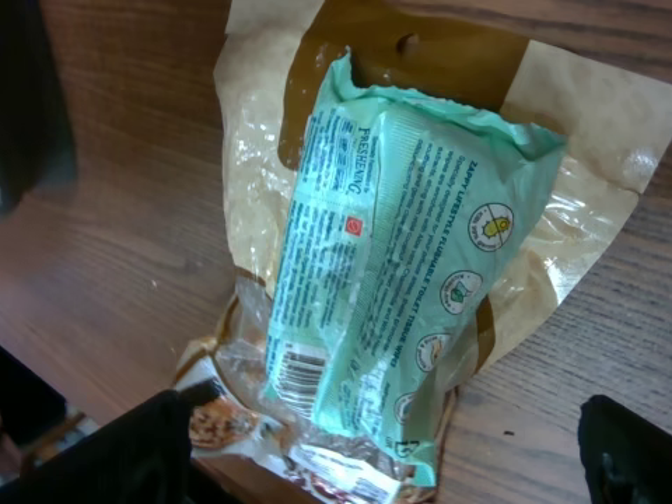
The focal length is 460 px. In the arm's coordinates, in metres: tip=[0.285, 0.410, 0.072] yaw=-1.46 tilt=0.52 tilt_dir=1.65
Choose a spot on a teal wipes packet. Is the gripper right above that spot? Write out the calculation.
Teal wipes packet: pixel (426, 177)
Going straight down, the gripper lands at: (472, 321)
Gap right in the picture: about -0.016 m
Gap up in the picture: about 0.039 m
Picture right, in the arm's axes = (cos(yaw), sin(yaw)) = (cos(-1.46), sin(-1.46)) = (0.111, -0.994)
Picture up, in the arm's axes = (-sin(yaw), cos(yaw)) = (0.994, 0.111)
Move = gap right * picture right + gap up * picture up = -0.016 * (0.111, -0.994) + 0.039 * (0.994, 0.111) = (0.037, 0.020) m
New position = tip + move = (0.285, 0.410) + (0.037, 0.020) = (0.322, 0.430) m
Length of the move = sqrt(0.037^2 + 0.020^2) = 0.042 m
Lined up (within 0.02 m)? 0.042 >= 0.02, so no
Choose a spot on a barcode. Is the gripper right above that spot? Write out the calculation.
Barcode: pixel (303, 366)
Going straight down, the gripper lands at: (472, 321)
Gap right in the picture: about -0.052 m
Gap up in the picture: about -0.025 m
Picture right, in the arm's axes = (cos(yaw), sin(yaw)) = (cos(-1.46), sin(-1.46)) = (0.111, -0.994)
Picture up, in the arm's axes = (-sin(yaw), cos(yaw)) = (0.994, 0.111)
Move = gap right * picture right + gap up * picture up = -0.052 * (0.111, -0.994) + (-0.025) * (0.994, 0.111) = (-0.031, 0.049) m
New position = tip + move = (0.285, 0.410) + (-0.031, 0.049) = (0.254, 0.459) m
Length of the move = sqrt((-0.031)^2 + 0.049^2) = 0.058 m
Lined up (within 0.02 m)? 0.058 >= 0.02, so no
